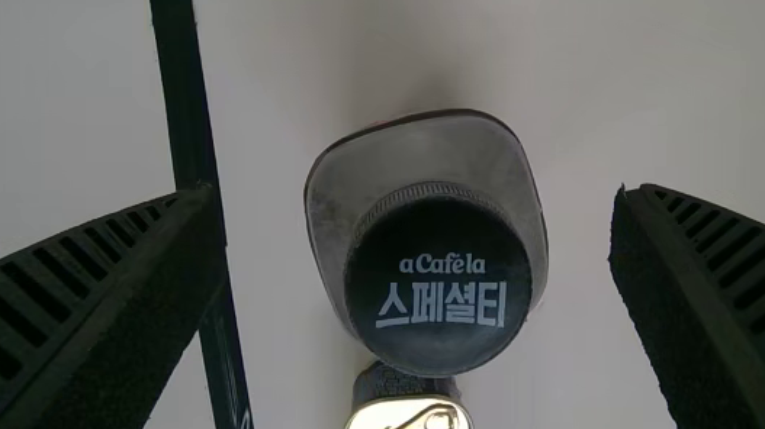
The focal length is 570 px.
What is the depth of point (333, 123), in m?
0.271
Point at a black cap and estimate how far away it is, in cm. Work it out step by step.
Position in the image: (436, 271)
Edge pixels: (406, 189), (466, 370)
Apparent size = √((466 − 406)² + (370 − 189)²) = 191 px
True size ≈ 4.0 cm
Distance from the camera = focal length × true size ÷ apparent size = 570 × 4.0 ÷ 191 = 11.9 cm
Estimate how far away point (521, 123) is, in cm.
28.0
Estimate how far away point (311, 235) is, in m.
0.160
